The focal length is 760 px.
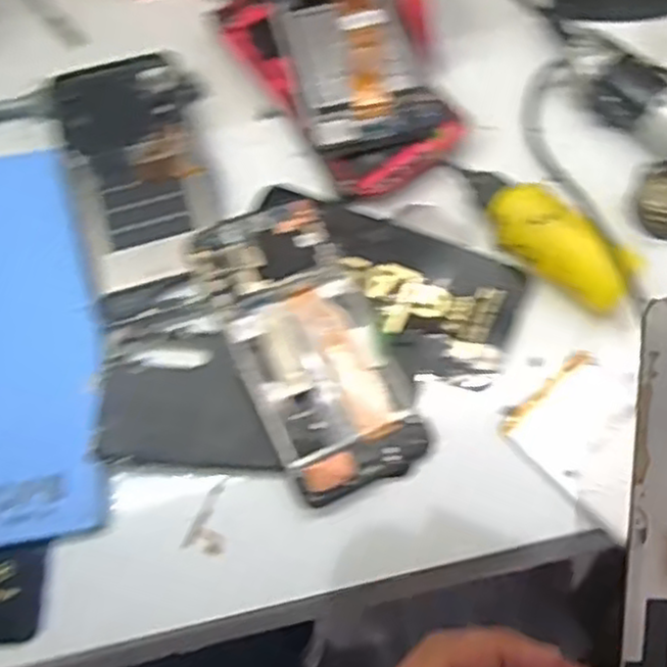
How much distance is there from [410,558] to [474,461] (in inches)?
2.21

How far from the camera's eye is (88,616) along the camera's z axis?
371 millimetres

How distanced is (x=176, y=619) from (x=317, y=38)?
0.322 metres

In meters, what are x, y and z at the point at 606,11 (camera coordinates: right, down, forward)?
(0.175, -0.203, 0.464)

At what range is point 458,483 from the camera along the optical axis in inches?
14.37

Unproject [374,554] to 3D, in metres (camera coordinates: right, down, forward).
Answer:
(0.023, 0.106, 0.361)

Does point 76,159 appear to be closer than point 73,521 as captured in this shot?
No

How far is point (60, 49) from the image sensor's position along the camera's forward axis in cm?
50.9

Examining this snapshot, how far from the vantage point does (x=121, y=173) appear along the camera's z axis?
1.494 feet

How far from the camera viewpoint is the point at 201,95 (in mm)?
481

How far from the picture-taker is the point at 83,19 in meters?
0.514

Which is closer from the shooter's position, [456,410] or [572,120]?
[456,410]

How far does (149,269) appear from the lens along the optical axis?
0.429 metres

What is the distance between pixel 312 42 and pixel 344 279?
0.146 meters

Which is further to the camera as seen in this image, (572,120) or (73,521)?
(572,120)

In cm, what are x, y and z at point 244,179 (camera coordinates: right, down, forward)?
(-4.5, -8.7, 44.8)

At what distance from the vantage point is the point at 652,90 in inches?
15.78

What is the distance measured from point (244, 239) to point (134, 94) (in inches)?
4.81

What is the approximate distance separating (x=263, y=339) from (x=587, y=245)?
17.0 centimetres

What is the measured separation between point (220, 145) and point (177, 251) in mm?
77

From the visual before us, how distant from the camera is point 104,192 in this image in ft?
1.462
